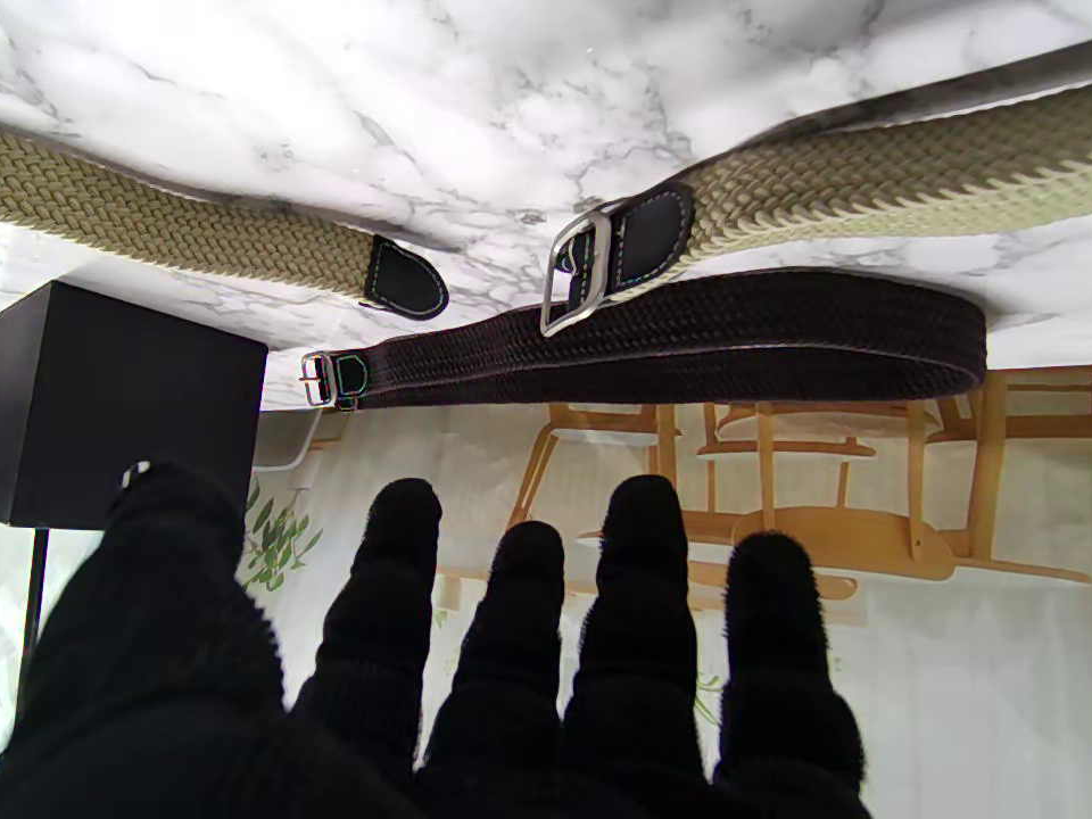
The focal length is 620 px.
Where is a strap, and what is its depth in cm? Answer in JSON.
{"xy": [802, 333], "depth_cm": 26.0}
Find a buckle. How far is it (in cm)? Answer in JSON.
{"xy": [590, 220], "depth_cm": 23.2}
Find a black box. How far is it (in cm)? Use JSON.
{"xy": [125, 385], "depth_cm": 40.0}
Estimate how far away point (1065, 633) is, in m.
0.49
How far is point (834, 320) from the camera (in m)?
0.26
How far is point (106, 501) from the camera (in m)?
0.39
